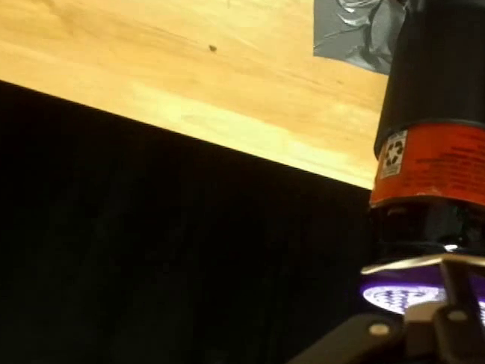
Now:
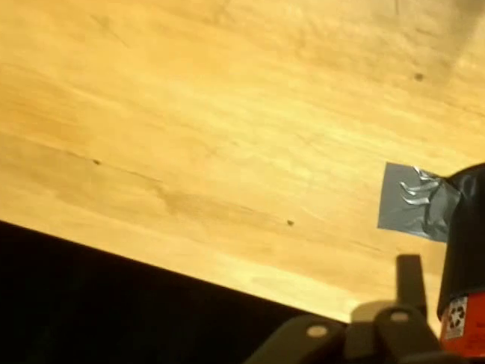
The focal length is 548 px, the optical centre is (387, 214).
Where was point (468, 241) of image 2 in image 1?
[412, 66]
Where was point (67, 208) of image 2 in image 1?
out of view
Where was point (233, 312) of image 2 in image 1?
[177, 156]
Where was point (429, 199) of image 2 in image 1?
[370, 18]
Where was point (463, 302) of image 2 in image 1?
[402, 136]
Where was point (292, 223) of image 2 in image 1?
[215, 48]
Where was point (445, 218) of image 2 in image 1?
[388, 44]
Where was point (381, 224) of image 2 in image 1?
[317, 51]
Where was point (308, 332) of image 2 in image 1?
on the gripper
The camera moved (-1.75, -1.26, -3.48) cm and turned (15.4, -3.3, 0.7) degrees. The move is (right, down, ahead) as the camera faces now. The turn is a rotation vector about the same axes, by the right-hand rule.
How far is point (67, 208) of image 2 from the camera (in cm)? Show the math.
In image 1: out of view, so can't triangulate
Depth by eye ≈ 42.9 cm
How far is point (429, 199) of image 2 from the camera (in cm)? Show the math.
In image 1: (370, 18)
Lens distortion: small
With the camera's turn undone = (370, 18) rotated by (-15.4, 3.3, -0.7) degrees = (400, 173)
Parallax in x = 400 − 429 = -29 px
Pixels from centre = 400 − 387 = 13 px
Depth = (focal length × move right − pixels from centre × move ahead) / parallax = (548 × (-1.75) − 13 × (-3.48)) / (-29) = (-959 − (-45.24)) / (-29) = -913.76 / (-29) = 31.5 cm
